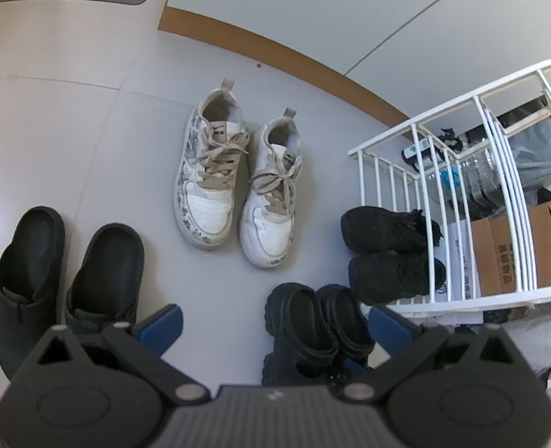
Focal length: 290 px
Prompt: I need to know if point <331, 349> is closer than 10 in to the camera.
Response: No.

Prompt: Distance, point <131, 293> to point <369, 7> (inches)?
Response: 28.6 in.

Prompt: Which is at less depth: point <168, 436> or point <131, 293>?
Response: Point <168, 436>.

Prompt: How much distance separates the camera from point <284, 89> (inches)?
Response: 28.1 in.

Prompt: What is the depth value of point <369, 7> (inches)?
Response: 19.0 in.

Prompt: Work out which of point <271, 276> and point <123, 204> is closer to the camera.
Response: Point <123, 204>.

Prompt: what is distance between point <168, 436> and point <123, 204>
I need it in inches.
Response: 19.2 in.

